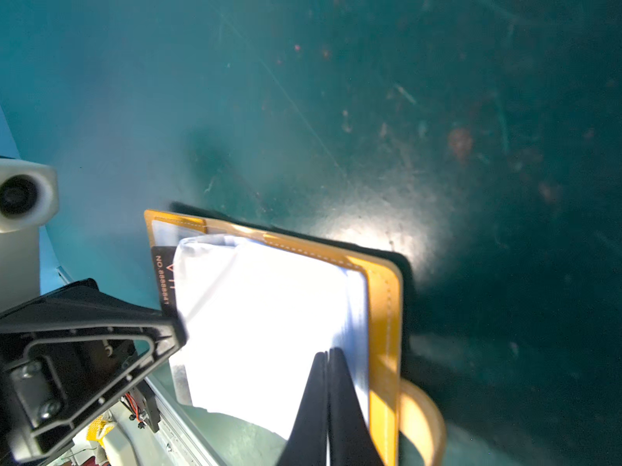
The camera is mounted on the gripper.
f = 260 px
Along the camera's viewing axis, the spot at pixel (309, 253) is 97 millimetres out.
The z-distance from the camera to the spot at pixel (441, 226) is 68 millimetres.
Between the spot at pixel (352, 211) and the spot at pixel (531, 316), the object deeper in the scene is the spot at pixel (352, 211).
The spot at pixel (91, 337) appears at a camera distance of 133 millimetres.
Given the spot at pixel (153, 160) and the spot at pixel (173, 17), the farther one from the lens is the spot at pixel (153, 160).
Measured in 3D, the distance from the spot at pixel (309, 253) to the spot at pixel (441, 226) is 46 millimetres.
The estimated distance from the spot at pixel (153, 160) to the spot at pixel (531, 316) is 186 millimetres.
